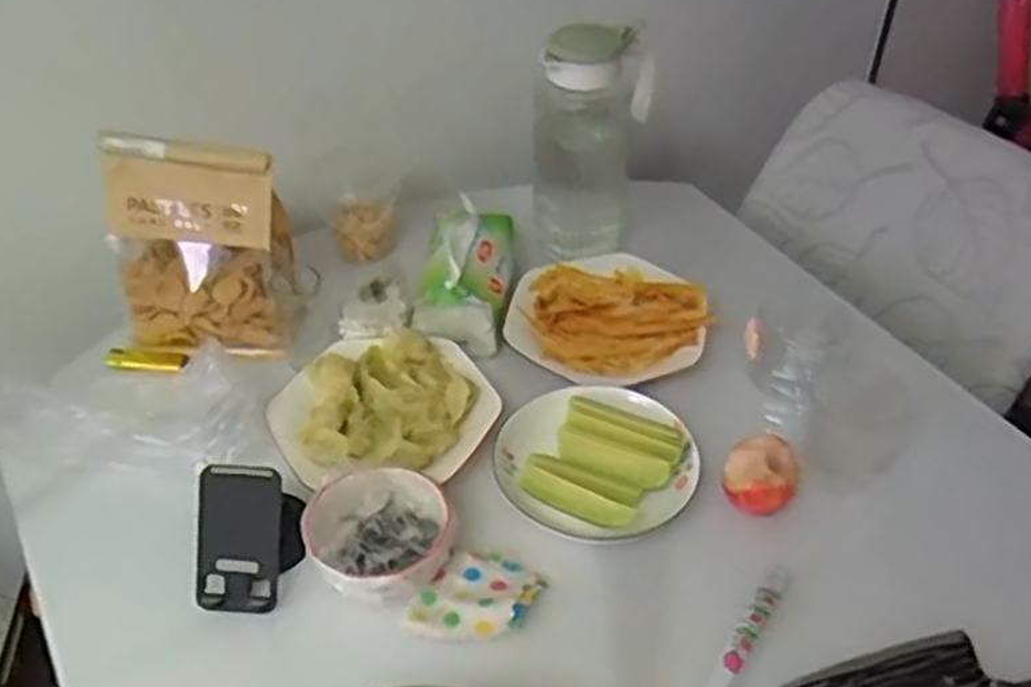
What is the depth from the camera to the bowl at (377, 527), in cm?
74.2
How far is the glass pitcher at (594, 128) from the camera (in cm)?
97.4
